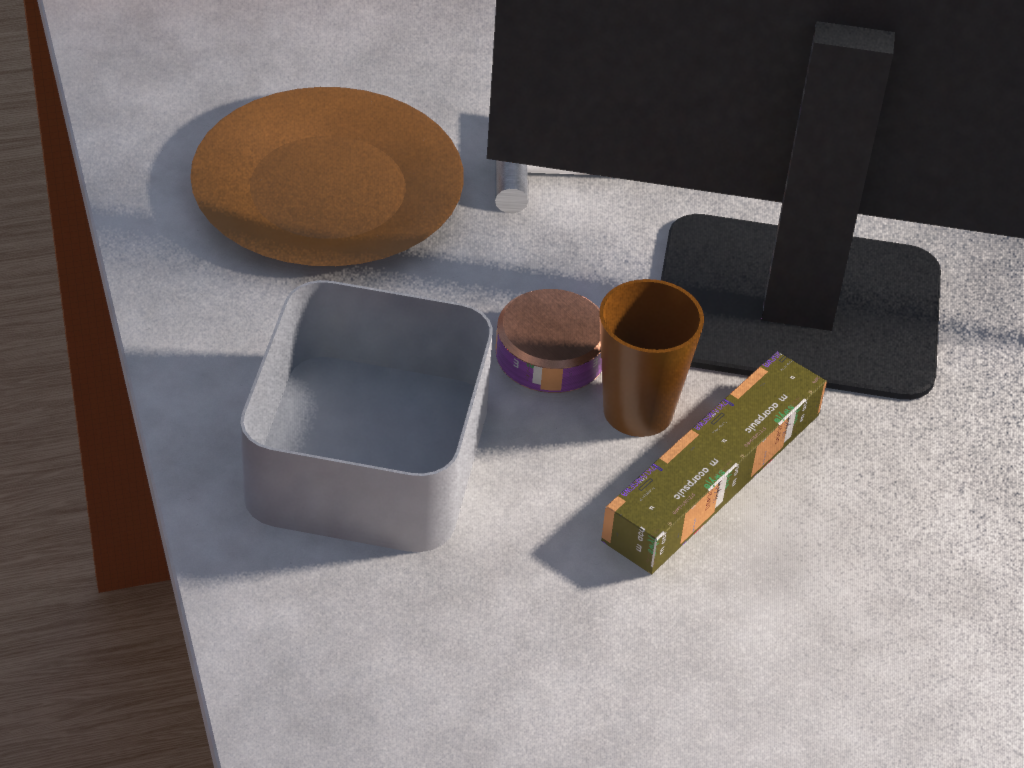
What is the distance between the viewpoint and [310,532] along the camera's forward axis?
1.59 metres

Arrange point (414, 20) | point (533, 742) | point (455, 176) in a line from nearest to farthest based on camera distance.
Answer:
point (533, 742), point (455, 176), point (414, 20)

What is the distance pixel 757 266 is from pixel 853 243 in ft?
0.28

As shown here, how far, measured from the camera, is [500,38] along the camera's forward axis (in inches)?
64.13

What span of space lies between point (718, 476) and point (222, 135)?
1.770 feet

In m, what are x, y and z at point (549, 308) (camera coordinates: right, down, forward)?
(0.029, -0.057, 1.709)

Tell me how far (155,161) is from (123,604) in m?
0.95

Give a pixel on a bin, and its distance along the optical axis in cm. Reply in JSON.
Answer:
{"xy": [367, 411], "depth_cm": 166.9}

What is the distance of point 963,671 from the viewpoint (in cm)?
153.6

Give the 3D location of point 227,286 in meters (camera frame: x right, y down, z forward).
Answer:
(-0.222, -0.076, 1.757)

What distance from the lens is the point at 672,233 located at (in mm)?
1813

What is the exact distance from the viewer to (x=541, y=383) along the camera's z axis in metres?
1.68

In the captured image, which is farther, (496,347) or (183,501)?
(496,347)

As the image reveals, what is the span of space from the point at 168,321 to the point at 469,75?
0.39 metres

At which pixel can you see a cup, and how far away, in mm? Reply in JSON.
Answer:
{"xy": [642, 373], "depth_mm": 1610}

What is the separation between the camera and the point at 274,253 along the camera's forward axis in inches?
69.32

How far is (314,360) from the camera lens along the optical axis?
5.585ft

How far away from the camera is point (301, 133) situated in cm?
188.0

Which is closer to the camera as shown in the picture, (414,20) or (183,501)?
(183,501)
